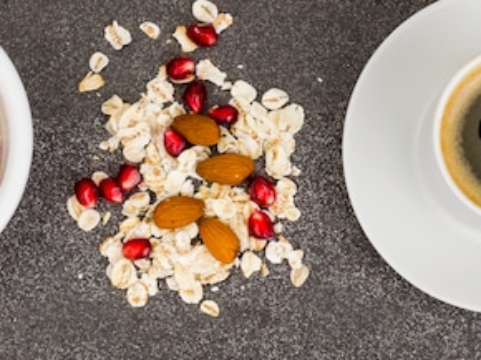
I want to know how far the oat flake pile is from the camera. (Unit: metres)
Roughly 0.752 m
If I'm looking through this camera, how far away is the white saucer (metres)?
Roughly 0.705 m
What's the oat flake pile's width (metres)?
Roughly 0.100 m
